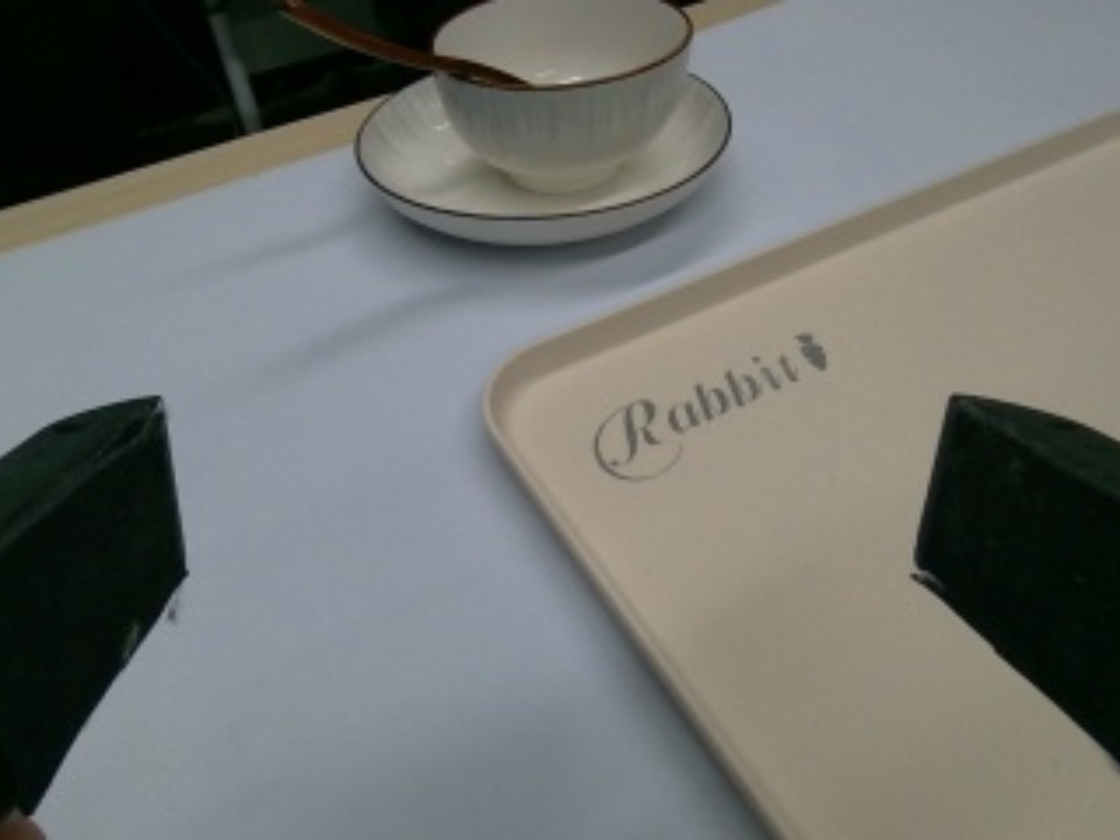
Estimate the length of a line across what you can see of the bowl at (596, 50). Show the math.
Actual size ≈ 10.4 cm
Edges: (439, 96), (680, 96)
Apparent size = 680 - 439 = 241 px
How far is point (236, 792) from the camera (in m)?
0.191
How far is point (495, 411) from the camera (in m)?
0.266
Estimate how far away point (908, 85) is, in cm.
42.9
